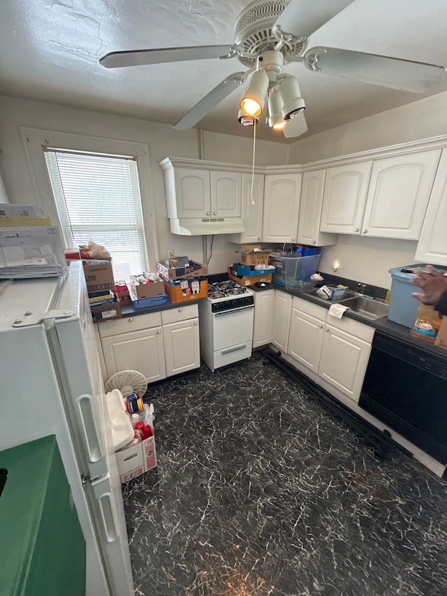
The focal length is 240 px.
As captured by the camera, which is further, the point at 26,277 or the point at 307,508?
the point at 307,508

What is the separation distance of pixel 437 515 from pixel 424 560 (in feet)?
0.99

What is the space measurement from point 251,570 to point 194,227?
241 centimetres

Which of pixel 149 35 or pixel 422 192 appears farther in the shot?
pixel 422 192

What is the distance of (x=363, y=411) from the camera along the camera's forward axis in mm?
2025

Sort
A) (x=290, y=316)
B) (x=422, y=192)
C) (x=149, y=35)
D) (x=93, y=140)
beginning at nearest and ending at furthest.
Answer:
(x=149, y=35)
(x=422, y=192)
(x=93, y=140)
(x=290, y=316)

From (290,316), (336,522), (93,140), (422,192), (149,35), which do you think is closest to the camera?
(149,35)

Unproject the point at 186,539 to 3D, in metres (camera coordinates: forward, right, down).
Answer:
(1.32, -0.21, 1.33)

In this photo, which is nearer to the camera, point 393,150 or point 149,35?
point 149,35

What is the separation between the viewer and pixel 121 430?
143 centimetres

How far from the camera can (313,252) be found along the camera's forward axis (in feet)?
9.09

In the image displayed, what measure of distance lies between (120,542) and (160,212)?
2.44m

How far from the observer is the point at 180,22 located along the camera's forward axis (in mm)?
1092

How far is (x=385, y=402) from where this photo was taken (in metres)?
1.83

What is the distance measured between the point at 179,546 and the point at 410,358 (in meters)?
1.81

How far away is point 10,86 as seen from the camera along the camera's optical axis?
162cm

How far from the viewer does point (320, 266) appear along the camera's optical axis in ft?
9.50

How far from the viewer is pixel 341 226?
228 cm

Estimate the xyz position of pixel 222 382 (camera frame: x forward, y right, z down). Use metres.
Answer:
(2.50, -0.01, 0.89)

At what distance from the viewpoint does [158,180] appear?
2.42m

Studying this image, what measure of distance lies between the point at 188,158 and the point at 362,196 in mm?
1710

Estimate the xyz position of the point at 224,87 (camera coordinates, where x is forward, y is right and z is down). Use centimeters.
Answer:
(101, 0, -89)

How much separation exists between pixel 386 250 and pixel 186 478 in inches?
99.3
